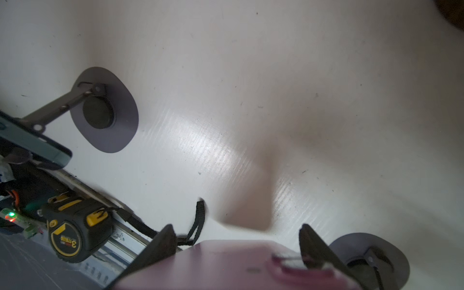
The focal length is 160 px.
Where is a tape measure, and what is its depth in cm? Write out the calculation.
Pixel: (79, 222)
Opposite edges: (70, 192), (88, 257)
Apparent span = sqrt((88 - 70)^2 + (257 - 192)^2) = 67 px
Physical span: about 7.6 cm
Depth = focal length * physical span / apparent span = 160 * 7.6 / 67 = 18.1 cm
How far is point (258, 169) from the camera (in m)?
0.163
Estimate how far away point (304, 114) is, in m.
0.147
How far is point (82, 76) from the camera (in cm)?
17.2
